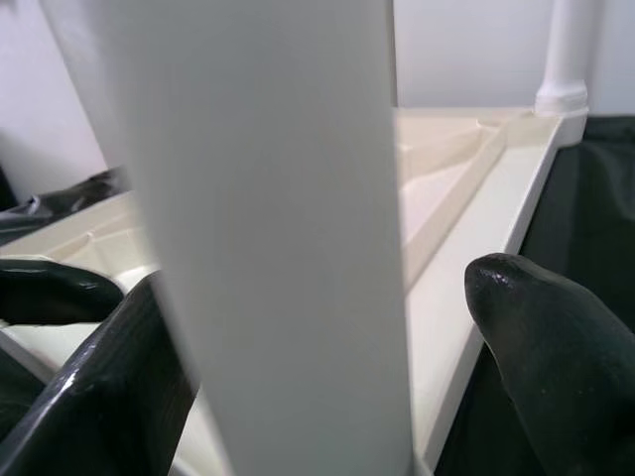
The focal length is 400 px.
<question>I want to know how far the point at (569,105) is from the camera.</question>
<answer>0.449 m</answer>
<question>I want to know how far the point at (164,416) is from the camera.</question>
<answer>0.065 m</answer>
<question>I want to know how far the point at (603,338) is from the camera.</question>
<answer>0.060 m</answer>
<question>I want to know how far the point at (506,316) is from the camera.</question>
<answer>0.081 m</answer>
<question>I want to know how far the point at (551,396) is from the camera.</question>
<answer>0.066 m</answer>
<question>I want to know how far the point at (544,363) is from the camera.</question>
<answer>0.068 m</answer>
